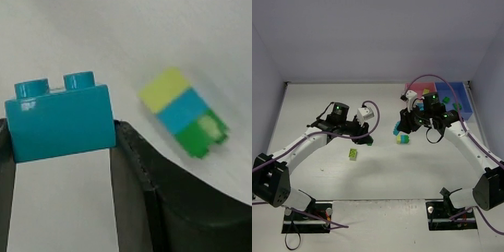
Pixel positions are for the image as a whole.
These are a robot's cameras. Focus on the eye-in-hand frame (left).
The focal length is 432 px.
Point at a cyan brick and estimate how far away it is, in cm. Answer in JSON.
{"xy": [58, 120], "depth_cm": 13.0}
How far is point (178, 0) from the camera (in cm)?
32.3
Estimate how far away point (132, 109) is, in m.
0.327
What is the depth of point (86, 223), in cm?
33.1
